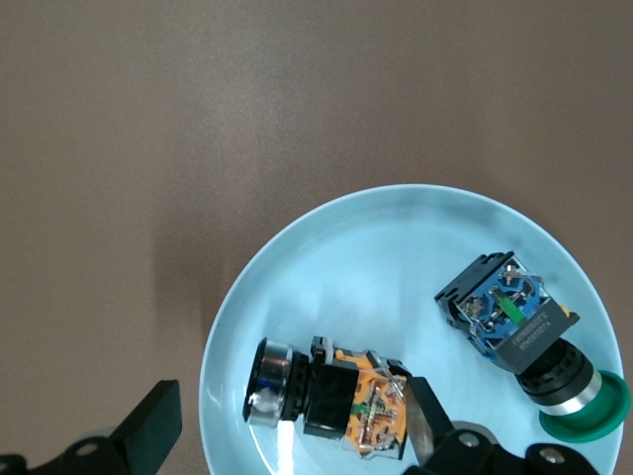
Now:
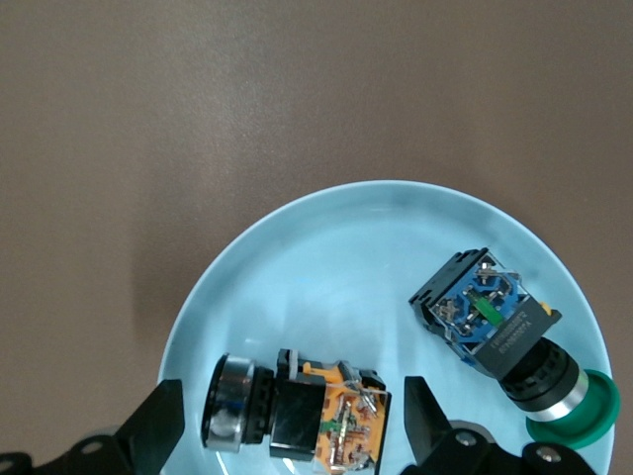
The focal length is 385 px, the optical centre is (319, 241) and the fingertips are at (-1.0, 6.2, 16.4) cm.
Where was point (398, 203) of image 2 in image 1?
[426, 206]
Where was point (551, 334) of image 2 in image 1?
[568, 335]
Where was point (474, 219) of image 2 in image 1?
[499, 223]
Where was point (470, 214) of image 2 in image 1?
[495, 218]
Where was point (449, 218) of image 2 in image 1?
[475, 221]
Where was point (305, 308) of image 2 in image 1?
[336, 300]
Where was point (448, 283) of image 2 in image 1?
[475, 283]
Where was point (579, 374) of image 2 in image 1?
[593, 374]
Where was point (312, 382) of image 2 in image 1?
[347, 367]
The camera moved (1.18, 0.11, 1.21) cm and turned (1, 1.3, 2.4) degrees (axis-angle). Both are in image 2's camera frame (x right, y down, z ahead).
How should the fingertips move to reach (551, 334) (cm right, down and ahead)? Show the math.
Match in image 1: (568, 335)
Lens distortion: small
Without the rotation = (568, 335) rotated by (-1, -1.3, -2.4) degrees = (561, 331)
Disparity in x = 561 − 551 = 10 px
Pixels from centre = 561 − 319 = 242 px
Depth = (focal length × move right − pixels from centre × move ahead) / disparity = (385 × 1.18 − 242 × 1.21) / 10 = (454.3 − 292.82) / 10 = 161.48 / 10 = 16.1 cm
Right of the camera = (x − centre x) × depth / focal length = (551 − 319) × 16.1 / 385 = 9.7 cm
Down from the camera = (y − centre y) × depth / focal length = (334 − 241) × 16.1 / 385 = 3.9 cm
From the fingertips = (right, down, depth) − fingertips = (9.7, 3.9, 16.1) − (-1.0, 6.2, 16.4) = (10.7, -2.3, -0.3) cm
Between the fingers? no
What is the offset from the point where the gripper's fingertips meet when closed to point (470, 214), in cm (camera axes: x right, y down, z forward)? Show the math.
Match in image 1: (495, 218)
Lens distortion: small, but there's too little parallax to triangulate reliably
Estimated depth ≈ 16.0 cm
Right of the camera = (x − centre x) × depth / focal length = (470 − 319) × 16.0 / 385 = 6.3 cm
Down from the camera = (y − centre y) × depth / focal length = (214 − 241) × 16.0 / 385 = -1.1 cm
From the fingertips = (right, down, depth) − fingertips = (6.3, -1.1, 16.0) − (-1.0, 6.2, 16.4) = (7.3, -7.3, -0.4) cm
Between the fingers? no
